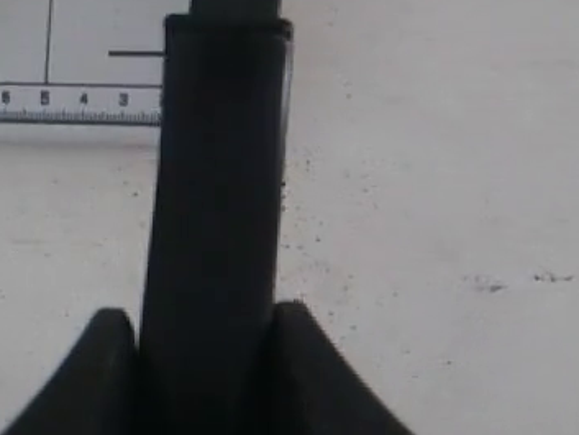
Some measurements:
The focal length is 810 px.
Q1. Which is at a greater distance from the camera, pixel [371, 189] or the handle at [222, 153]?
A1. pixel [371, 189]

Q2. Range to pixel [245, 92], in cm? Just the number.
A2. 11

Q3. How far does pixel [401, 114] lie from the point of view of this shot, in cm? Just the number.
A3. 23

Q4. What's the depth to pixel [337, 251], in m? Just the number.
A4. 0.23

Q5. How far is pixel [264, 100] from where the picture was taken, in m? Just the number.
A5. 0.11

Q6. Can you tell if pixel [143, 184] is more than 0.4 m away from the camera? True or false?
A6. False

